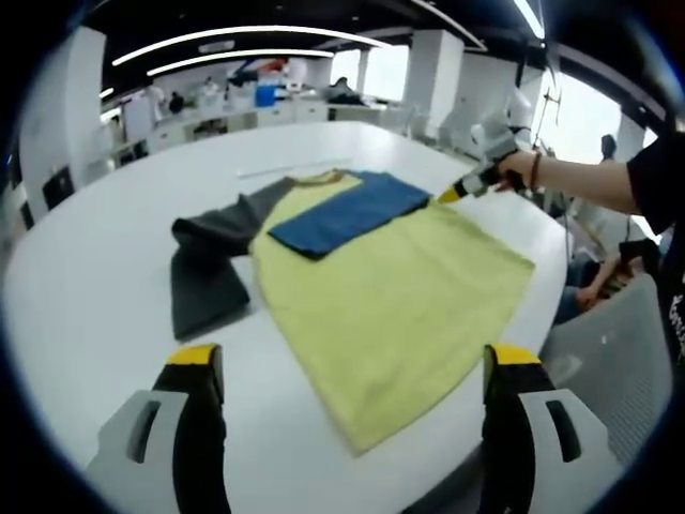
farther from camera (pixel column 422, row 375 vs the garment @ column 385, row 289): the garment @ column 385, row 289
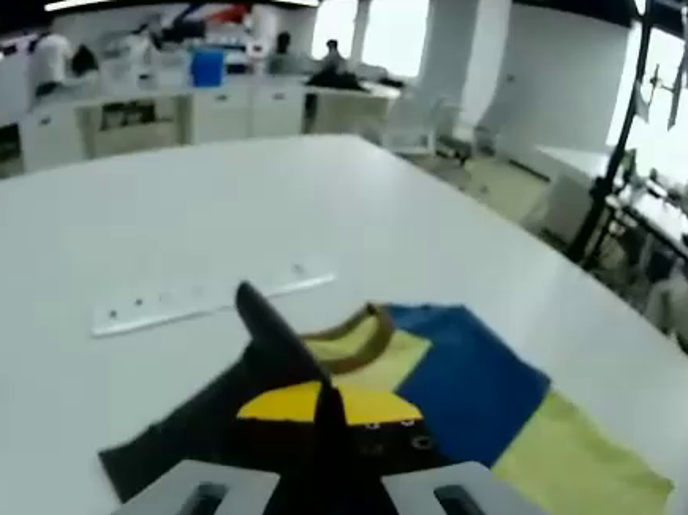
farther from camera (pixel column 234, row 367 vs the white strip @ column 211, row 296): the white strip @ column 211, row 296
